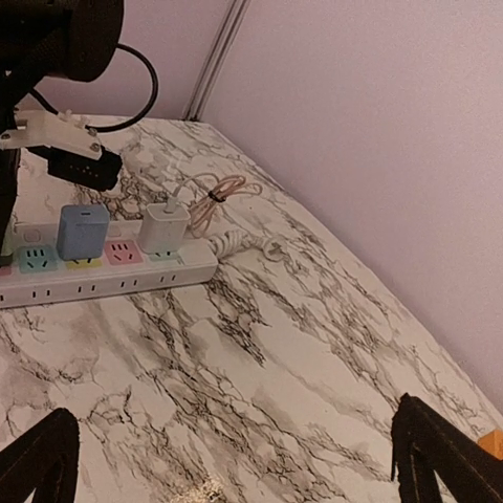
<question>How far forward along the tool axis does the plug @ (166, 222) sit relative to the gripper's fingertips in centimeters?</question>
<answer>In the pointing direction, the distance still to close between the jaws and the plug @ (166, 222) is 25.8 cm.</answer>
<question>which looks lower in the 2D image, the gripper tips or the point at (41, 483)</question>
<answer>The point at (41, 483) is lower in the 2D image.</answer>
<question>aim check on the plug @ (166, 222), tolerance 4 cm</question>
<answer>no</answer>
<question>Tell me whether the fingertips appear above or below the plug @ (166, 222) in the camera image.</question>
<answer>In the camera image, the fingertips are below the plug @ (166, 222).</answer>
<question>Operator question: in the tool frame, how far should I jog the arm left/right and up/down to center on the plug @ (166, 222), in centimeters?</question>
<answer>The alignment correction needed for the plug @ (166, 222) in the gripper's frame is 5.9 cm to the left and 4.0 cm down.</answer>
